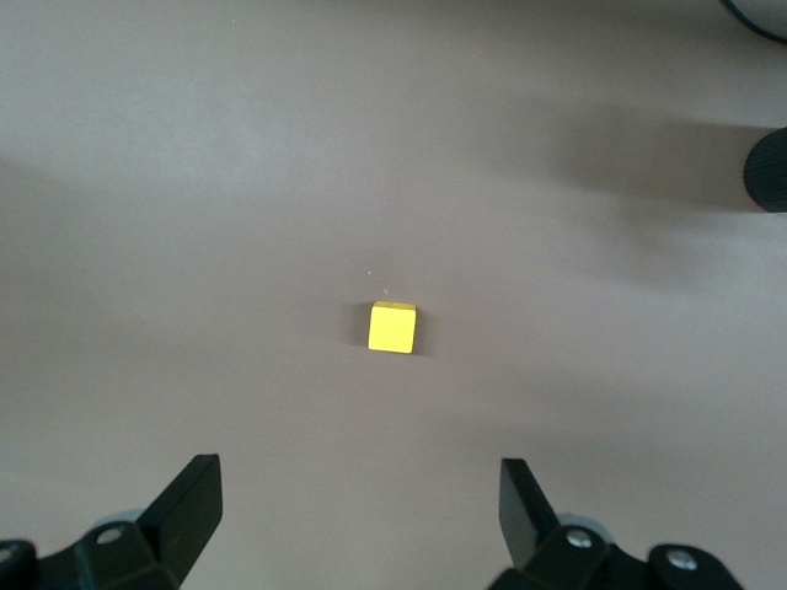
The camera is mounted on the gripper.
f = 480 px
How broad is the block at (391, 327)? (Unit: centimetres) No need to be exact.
about 5 cm
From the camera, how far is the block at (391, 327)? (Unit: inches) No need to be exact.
about 21 in
